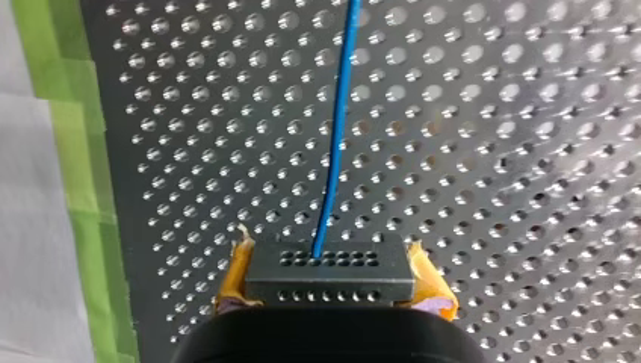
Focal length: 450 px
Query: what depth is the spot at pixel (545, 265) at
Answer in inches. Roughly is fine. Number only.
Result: 11
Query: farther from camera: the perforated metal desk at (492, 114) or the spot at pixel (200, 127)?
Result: spot at pixel (200, 127)
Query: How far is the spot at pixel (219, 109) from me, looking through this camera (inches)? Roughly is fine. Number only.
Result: 11
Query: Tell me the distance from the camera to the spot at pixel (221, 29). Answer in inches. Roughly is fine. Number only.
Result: 10
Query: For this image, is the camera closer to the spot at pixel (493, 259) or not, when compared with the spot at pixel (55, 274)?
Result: Yes.
